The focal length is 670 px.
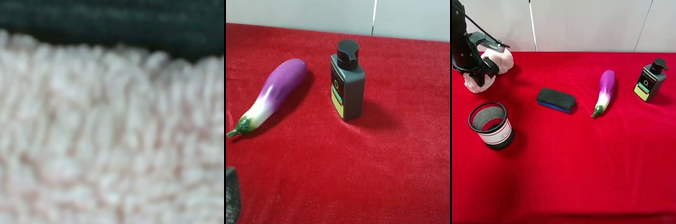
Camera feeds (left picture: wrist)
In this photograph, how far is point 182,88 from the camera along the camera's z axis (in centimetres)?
6.8

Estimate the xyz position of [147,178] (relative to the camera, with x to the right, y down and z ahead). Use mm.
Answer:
(3, 7, 66)

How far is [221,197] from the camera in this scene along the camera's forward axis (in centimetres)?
6.6

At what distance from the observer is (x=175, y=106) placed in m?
0.067

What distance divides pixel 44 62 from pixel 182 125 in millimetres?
15

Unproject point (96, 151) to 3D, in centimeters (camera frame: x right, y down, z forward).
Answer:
(-0.2, 0.4, 6.6)

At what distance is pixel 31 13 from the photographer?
0.070m

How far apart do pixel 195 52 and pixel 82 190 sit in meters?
0.019

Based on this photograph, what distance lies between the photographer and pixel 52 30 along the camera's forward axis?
0.070 meters

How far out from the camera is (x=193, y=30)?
2.79 inches

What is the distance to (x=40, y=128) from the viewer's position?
66 mm

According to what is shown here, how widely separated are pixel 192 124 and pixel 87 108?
10 mm

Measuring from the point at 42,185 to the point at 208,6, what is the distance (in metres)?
0.025

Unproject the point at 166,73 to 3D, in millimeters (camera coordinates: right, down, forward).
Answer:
(5, -4, 69)

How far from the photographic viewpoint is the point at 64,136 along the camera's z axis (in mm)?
66

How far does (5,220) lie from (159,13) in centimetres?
2.6

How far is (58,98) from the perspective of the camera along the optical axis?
6.7 centimetres
